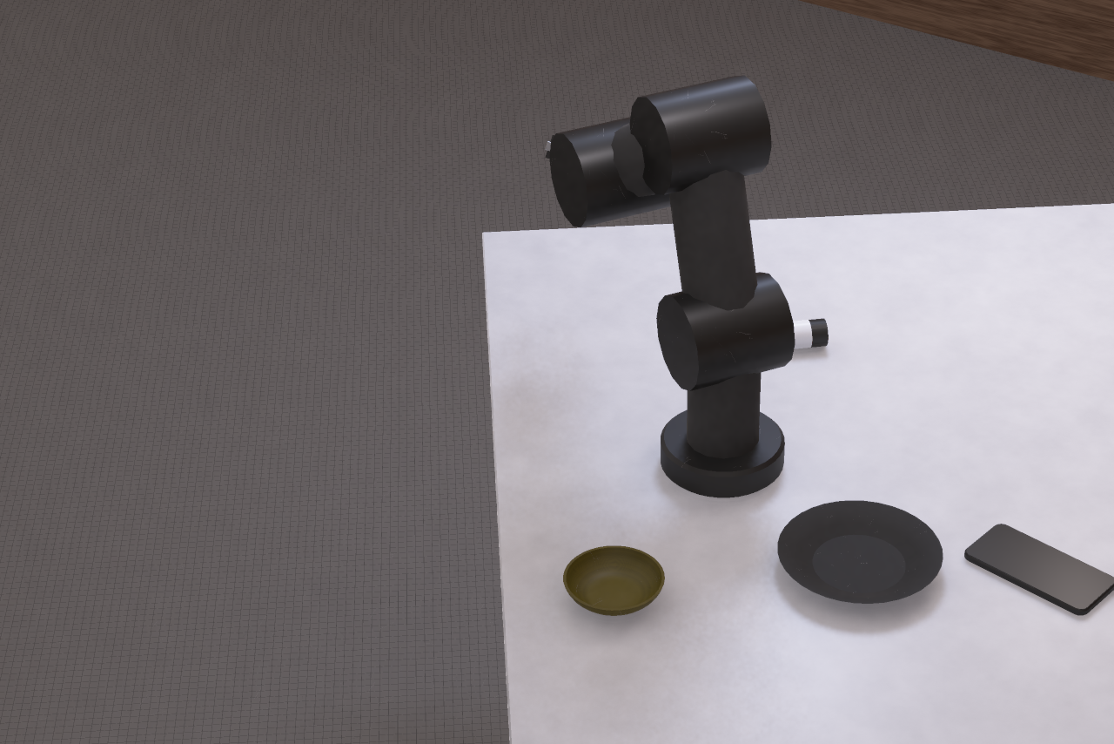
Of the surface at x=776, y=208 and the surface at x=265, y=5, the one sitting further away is the surface at x=265, y=5.
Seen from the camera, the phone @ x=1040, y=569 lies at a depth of 2.38 meters.
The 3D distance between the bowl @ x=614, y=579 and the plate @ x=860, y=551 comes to 0.26 meters.
